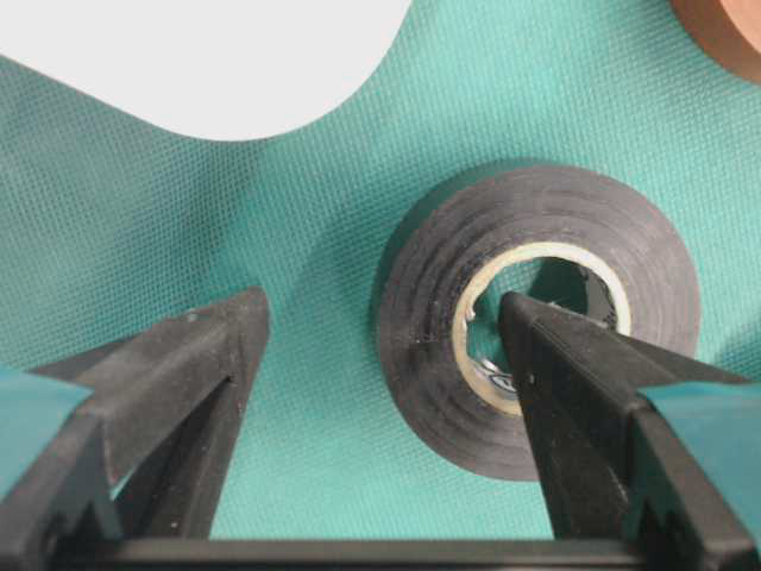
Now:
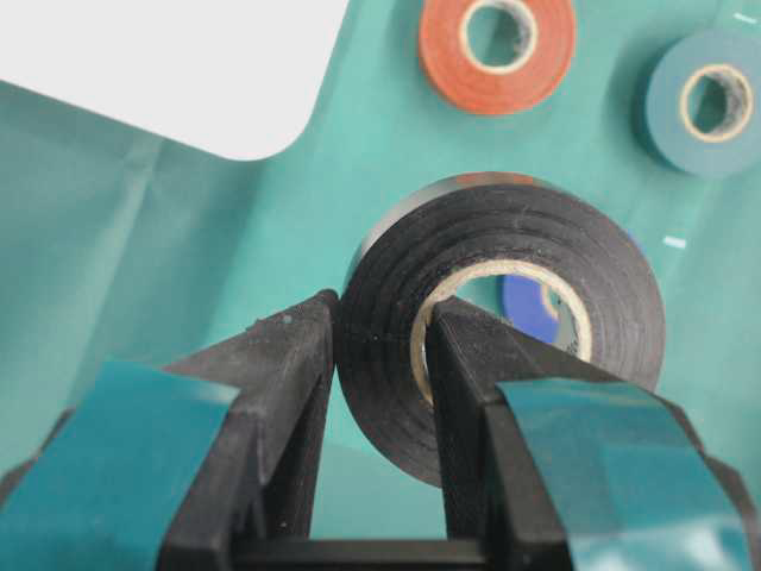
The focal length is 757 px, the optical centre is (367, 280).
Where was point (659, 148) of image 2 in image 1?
out of view
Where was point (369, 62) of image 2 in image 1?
out of view
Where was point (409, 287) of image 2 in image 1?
moved
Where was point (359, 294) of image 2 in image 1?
moved
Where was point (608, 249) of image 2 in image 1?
moved
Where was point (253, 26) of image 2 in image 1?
out of view
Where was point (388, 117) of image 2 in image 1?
[561, 66]
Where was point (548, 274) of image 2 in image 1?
moved
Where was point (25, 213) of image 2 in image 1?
out of view
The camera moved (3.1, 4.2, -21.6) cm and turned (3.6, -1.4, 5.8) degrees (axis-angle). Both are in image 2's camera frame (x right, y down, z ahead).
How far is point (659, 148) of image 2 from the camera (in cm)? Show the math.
In image 1: out of view, so can't triangulate
Depth by eye ≈ 37.3 cm
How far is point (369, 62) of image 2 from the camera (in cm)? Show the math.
In image 1: out of view, so can't triangulate
Depth by eye ≈ 37.3 cm
